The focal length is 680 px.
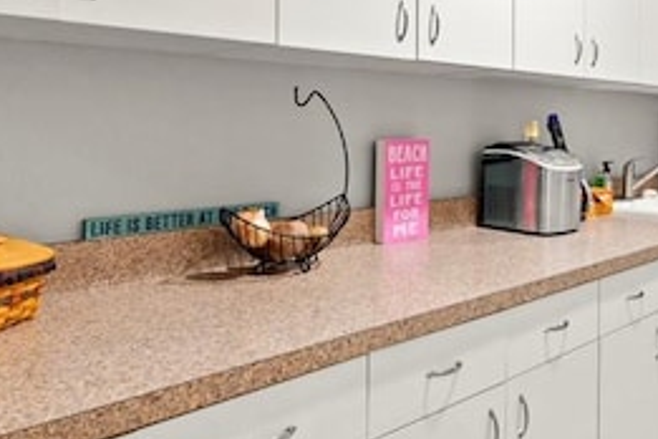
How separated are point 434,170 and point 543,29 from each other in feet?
1.94

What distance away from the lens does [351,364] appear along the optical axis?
1182 mm

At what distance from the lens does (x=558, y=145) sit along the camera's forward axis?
7.79 ft

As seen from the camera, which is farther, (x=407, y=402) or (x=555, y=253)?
(x=555, y=253)

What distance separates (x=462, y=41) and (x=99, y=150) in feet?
2.91

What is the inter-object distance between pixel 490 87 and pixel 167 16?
141 centimetres

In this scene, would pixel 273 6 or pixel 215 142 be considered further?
pixel 215 142

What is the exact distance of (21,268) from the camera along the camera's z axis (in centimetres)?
126

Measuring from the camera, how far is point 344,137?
199 cm

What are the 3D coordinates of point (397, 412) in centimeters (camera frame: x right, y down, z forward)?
(13, 34, 126)

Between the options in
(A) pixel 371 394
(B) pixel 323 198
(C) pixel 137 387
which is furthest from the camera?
(B) pixel 323 198

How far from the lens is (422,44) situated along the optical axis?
1.62 meters

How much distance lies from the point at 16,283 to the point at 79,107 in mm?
454

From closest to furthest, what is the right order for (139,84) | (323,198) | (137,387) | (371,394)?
1. (137,387)
2. (371,394)
3. (139,84)
4. (323,198)

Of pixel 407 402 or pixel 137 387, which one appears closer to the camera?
pixel 137 387

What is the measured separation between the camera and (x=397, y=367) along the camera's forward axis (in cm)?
125

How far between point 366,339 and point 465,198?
121 cm

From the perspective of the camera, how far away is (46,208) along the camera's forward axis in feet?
5.07

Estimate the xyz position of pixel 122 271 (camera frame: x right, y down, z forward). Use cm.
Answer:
(-42, 10, 161)

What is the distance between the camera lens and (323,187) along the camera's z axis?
1.96 meters

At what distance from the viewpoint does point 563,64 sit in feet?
6.54

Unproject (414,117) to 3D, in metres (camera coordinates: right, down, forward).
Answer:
(0.28, -0.33, 2.15)

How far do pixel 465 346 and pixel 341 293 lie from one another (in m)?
0.27
